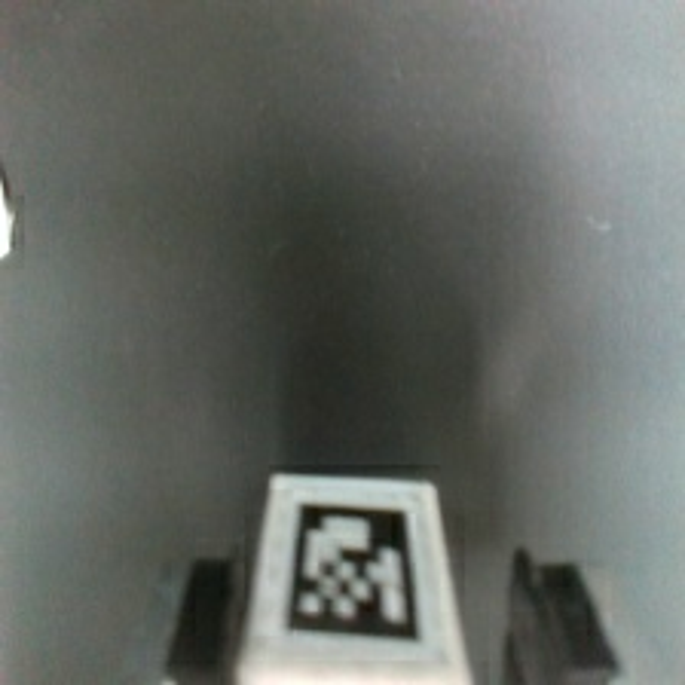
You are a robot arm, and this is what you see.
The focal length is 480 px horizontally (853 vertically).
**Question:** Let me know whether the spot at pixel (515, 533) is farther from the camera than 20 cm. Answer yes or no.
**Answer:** no

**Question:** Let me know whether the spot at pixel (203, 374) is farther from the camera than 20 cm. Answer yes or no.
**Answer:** no

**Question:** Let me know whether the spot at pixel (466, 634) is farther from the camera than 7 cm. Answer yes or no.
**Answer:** yes

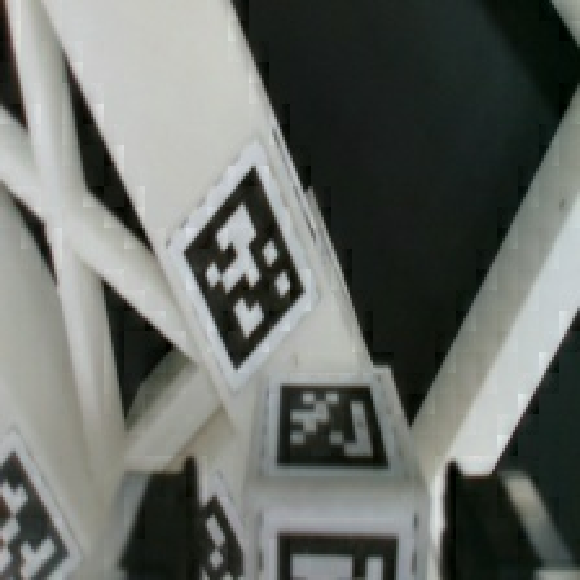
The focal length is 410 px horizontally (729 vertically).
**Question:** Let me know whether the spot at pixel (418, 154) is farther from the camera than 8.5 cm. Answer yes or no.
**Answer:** yes

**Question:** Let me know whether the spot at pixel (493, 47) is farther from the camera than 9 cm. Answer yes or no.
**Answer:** yes

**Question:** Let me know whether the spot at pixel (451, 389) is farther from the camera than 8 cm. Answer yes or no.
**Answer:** yes

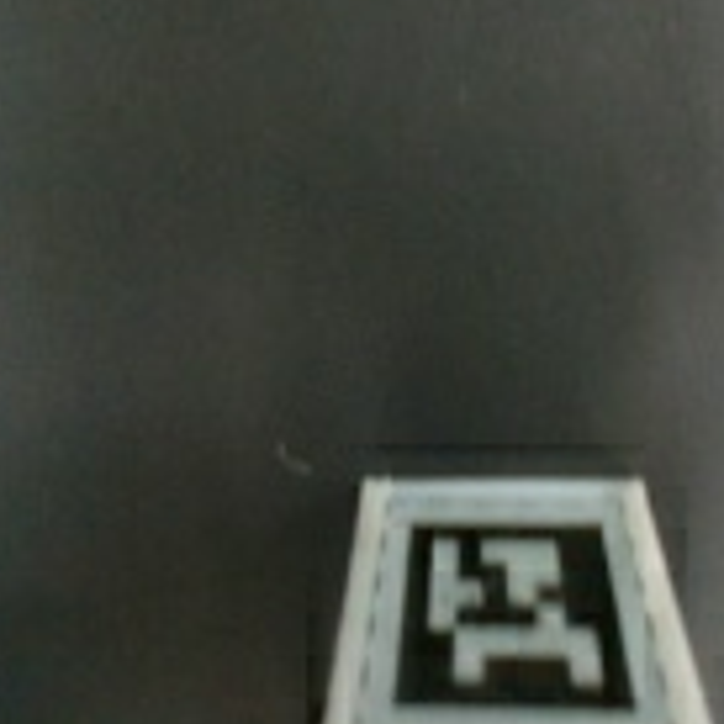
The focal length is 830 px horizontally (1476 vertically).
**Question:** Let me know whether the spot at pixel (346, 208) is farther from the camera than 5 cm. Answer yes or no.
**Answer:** yes

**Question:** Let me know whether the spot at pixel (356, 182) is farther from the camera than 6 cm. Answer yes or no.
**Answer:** yes

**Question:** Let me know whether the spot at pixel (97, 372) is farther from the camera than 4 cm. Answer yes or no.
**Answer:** yes

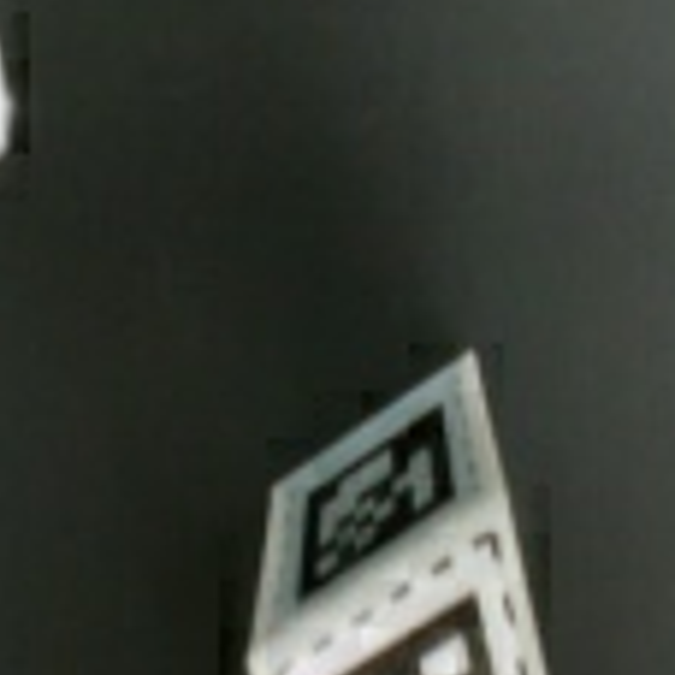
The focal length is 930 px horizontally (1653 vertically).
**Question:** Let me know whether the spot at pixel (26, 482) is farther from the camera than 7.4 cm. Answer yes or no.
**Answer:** yes

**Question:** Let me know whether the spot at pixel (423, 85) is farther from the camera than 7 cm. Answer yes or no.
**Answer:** yes

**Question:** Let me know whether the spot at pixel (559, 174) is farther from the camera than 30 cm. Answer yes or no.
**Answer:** no

